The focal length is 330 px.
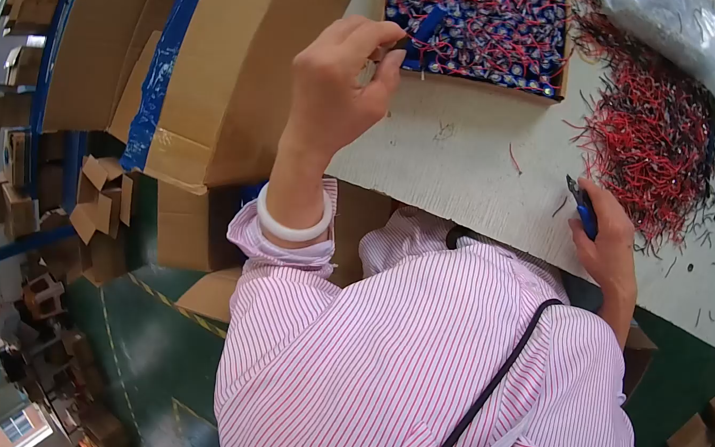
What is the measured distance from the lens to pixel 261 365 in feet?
0.661

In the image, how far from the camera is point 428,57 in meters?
0.331

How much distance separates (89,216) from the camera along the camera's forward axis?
161.5 centimetres

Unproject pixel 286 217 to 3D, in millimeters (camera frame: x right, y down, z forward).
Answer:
(-63, -5, 288)

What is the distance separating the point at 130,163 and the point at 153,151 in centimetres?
3.8

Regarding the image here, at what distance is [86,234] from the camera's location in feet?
5.439

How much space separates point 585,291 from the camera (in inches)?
17.29

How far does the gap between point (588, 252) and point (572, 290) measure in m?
0.199

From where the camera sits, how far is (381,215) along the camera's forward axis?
67.5 centimetres

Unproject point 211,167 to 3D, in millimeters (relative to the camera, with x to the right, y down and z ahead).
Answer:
(-151, -59, 314)

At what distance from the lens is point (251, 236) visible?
33.0 centimetres

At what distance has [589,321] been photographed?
0.232 metres

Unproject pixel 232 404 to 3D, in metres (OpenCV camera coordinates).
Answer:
(-0.083, 0.118, 0.181)

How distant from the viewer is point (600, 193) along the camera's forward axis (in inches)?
11.11
